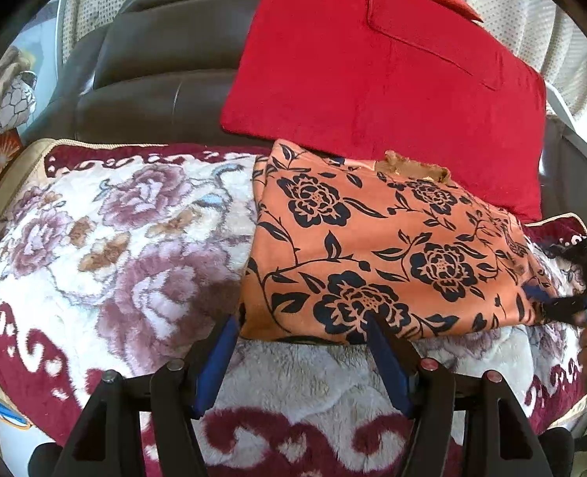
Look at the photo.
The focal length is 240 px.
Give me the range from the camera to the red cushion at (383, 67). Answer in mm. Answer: 377 mm
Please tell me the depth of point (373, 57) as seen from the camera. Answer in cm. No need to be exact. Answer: 37 cm
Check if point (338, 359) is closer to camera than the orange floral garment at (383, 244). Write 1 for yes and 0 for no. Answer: 1
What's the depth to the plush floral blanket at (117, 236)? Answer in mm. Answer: 216 mm
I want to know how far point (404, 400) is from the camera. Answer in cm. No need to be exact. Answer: 6 cm
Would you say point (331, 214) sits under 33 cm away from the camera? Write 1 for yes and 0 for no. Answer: 1
